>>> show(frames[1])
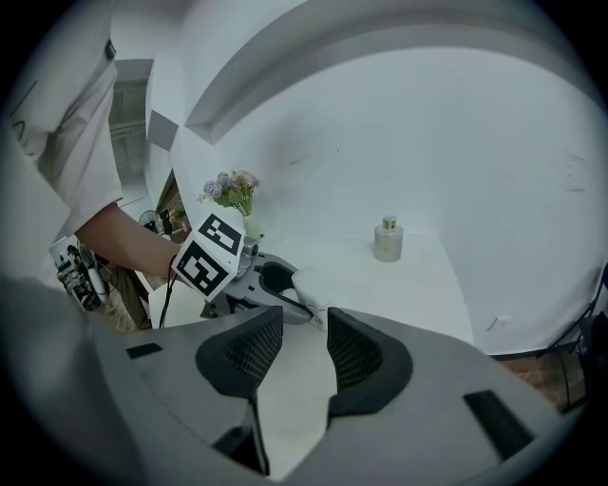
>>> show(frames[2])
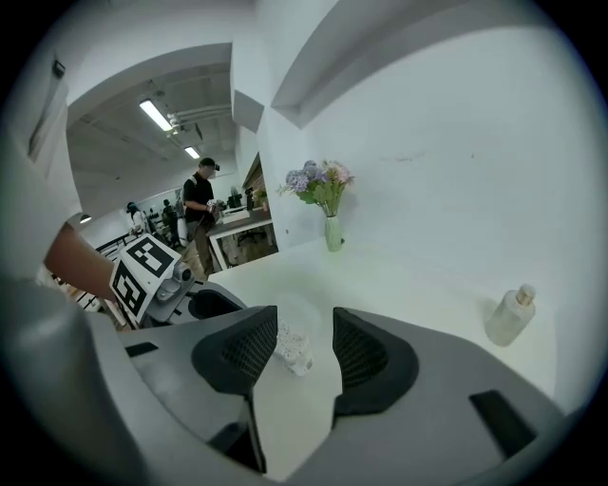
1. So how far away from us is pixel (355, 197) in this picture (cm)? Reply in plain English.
From the lens, pixel (355, 197) is about 53.5 cm away.
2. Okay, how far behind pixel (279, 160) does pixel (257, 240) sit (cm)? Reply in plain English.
In this image, pixel (257, 240) is behind pixel (279, 160) by roughly 272.4 cm.
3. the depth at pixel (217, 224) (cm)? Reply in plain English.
The distance between the lens and pixel (217, 224) is 163.4 cm.
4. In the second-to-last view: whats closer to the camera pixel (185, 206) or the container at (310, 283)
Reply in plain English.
The nearer to the camera, of pixel (185, 206) and the container at (310, 283), is the container at (310, 283).
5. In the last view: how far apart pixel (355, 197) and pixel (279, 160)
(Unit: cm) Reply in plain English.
Going straight from pixel (355, 197) to pixel (279, 160) covers 47.5 cm.
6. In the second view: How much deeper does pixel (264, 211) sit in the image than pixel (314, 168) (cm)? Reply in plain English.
Compared with pixel (314, 168), pixel (264, 211) is farther from the lens by 147.0 cm.
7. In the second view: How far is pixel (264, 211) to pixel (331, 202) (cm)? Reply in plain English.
As the crow flies, pixel (264, 211) to pixel (331, 202) is 156.1 cm.
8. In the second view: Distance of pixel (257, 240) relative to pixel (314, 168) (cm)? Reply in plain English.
The Euclidean distance from pixel (314, 168) to pixel (257, 240) measures 330.5 cm.
